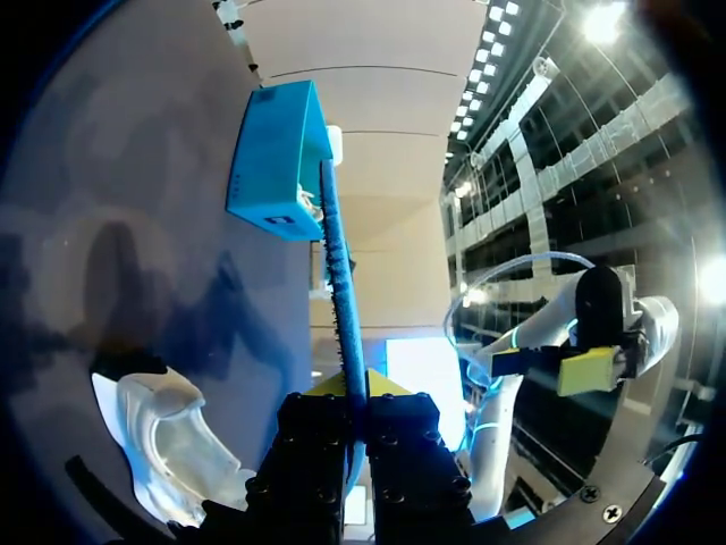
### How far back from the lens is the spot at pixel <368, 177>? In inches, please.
It's about 101.3in away.

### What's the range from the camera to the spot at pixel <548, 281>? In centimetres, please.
I'd estimate 380.0cm.

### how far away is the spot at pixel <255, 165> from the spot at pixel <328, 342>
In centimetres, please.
~205.2cm

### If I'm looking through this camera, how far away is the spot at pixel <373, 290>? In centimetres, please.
I'd say 244.2cm.

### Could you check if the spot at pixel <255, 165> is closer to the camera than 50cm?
yes

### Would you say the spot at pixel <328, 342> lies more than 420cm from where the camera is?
no

